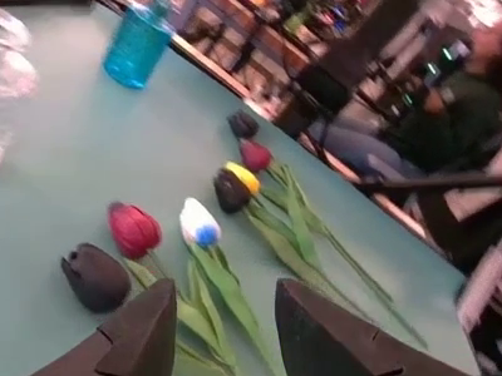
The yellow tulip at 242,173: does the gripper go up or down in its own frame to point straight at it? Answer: You'd move down.
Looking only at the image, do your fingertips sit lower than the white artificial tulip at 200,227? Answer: Yes.
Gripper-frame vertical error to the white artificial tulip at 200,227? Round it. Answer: Go 6 cm down.
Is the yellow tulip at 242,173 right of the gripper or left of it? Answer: Hmm, right.
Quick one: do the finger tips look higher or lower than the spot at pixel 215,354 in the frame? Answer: The finger tips are higher in the frame.
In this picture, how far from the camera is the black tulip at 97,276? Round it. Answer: I'd estimate 25 cm.
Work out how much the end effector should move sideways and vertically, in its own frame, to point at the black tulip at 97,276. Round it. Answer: Shift 7 cm left and 6 cm down.
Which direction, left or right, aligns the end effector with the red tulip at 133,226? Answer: Left for the red tulip at 133,226.
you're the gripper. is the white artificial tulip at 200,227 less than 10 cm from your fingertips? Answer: no
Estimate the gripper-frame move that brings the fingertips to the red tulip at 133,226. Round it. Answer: You'd move 5 cm left, 4 cm down and 18 cm forward.
